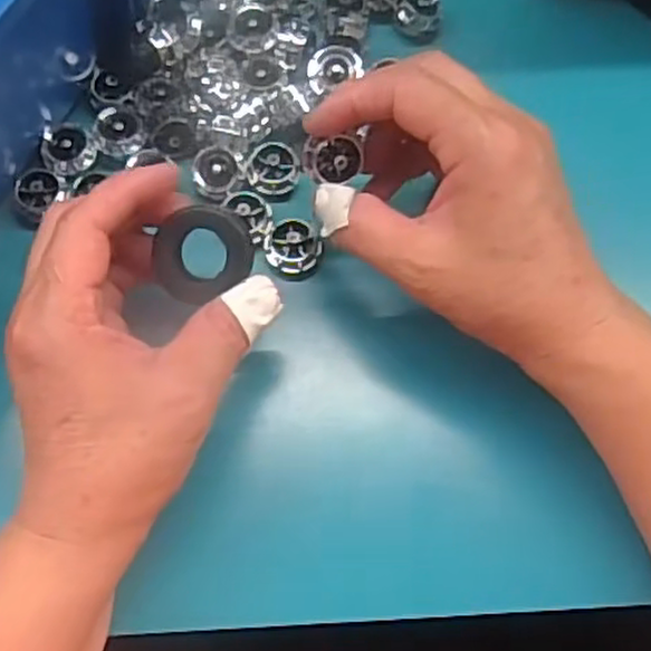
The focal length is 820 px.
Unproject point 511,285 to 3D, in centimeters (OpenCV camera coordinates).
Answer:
(6.5, -1.4, 28.8)

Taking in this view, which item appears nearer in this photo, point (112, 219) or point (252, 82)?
point (112, 219)

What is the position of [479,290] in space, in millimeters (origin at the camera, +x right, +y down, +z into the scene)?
(54, -12, 292)

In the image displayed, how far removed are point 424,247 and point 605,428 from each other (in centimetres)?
9.2

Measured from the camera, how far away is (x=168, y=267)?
31.0 cm

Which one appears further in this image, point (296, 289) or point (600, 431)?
point (296, 289)

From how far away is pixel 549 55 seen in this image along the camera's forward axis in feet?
1.461

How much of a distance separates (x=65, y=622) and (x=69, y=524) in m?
0.034

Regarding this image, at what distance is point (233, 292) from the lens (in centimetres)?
30.3

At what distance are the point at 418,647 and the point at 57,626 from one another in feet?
1.069

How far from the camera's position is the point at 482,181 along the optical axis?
0.934ft

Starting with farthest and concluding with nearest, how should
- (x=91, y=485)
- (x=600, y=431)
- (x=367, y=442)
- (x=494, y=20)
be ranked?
(x=494, y=20) > (x=367, y=442) > (x=600, y=431) > (x=91, y=485)

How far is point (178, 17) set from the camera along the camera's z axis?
0.373 m

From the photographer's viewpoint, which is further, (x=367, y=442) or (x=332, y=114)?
(x=367, y=442)

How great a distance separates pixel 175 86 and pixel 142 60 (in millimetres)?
19

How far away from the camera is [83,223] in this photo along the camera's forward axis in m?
0.282

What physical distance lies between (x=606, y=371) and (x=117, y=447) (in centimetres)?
17.0

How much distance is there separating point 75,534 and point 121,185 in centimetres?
12.1

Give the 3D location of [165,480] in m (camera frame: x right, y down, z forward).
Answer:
(-0.055, 0.054, 0.282)

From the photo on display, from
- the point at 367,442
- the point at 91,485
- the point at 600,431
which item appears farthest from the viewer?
the point at 367,442

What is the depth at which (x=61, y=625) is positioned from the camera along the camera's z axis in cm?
27.4

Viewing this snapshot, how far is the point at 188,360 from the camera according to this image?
286 millimetres

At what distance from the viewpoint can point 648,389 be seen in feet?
0.953
